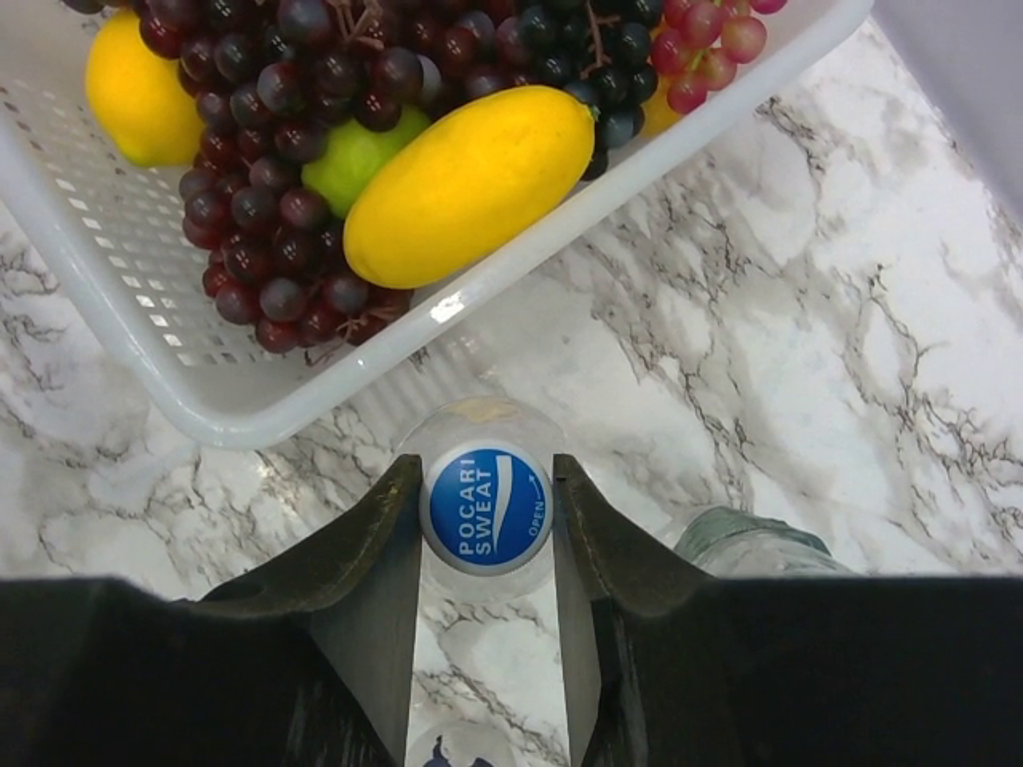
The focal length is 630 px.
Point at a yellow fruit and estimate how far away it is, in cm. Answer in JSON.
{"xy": [473, 184], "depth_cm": 23.9}
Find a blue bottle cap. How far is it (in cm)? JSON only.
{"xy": [488, 508], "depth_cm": 12.9}
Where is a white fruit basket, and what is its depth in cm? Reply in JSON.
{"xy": [240, 408], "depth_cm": 25.2}
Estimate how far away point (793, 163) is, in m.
0.35
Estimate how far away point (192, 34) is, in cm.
26.4
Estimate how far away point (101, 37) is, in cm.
29.1
